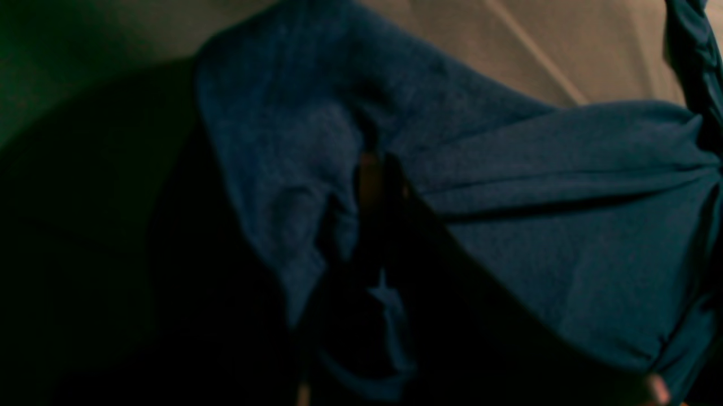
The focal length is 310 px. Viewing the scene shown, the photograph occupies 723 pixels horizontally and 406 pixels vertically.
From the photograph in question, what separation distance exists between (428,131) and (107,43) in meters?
0.105

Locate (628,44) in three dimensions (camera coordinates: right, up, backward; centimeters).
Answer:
(17.2, 10.7, -19.8)

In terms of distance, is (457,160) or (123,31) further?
(457,160)

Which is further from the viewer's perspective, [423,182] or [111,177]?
[423,182]

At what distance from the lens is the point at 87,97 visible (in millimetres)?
82

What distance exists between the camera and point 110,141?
0.085 m

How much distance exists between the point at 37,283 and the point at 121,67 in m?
0.062

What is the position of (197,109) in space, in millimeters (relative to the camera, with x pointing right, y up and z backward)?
(-49, 28, -88)

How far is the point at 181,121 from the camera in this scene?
0.089m

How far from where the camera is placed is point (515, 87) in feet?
0.499

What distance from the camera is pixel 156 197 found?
0.293ft

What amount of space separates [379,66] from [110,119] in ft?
0.271

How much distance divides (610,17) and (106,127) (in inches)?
10.49

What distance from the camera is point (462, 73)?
0.416 feet

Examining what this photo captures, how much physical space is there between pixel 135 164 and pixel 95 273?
0.032m

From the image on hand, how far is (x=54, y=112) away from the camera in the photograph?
79 millimetres

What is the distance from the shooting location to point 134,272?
8.8cm

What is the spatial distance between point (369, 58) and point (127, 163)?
8.1cm

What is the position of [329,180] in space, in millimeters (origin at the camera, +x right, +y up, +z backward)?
(-12, 8, -100)

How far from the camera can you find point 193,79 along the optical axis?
0.090 metres
